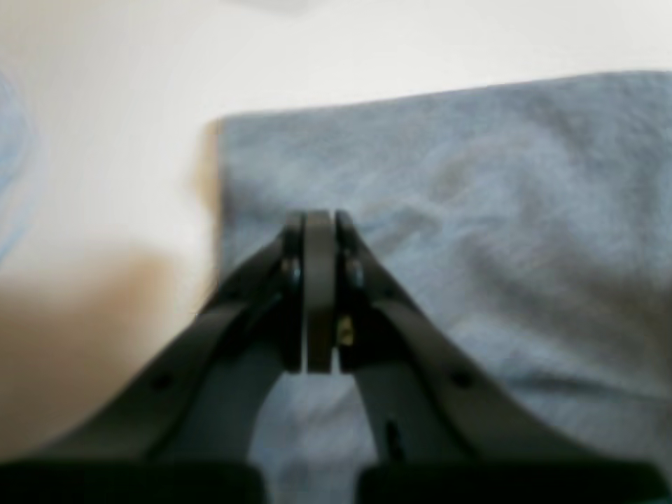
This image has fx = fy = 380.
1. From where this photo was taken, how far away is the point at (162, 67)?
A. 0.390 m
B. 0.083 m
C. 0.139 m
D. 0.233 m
D
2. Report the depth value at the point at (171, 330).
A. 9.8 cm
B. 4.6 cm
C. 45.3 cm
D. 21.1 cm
D
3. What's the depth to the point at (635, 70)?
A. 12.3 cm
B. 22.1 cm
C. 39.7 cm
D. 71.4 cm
B
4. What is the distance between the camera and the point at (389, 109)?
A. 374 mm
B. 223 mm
B
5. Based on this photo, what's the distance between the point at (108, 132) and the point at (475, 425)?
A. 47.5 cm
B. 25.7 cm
B
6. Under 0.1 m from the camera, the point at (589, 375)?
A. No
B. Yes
A
